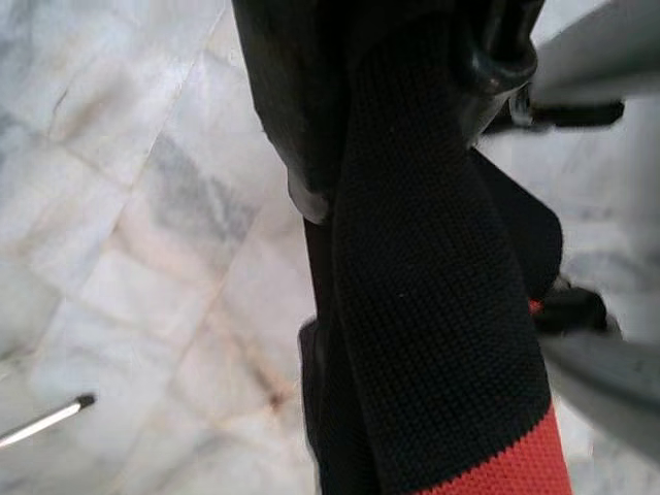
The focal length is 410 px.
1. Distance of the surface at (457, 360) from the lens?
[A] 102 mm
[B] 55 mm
[B]
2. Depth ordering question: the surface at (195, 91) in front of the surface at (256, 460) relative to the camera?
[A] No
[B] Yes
[B]
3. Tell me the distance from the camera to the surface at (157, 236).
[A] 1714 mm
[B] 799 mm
[B]
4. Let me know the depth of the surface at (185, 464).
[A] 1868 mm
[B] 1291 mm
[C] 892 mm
[C]
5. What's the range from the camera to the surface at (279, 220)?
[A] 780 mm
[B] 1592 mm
[A]
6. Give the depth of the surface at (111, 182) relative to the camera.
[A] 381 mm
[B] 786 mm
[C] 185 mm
[B]
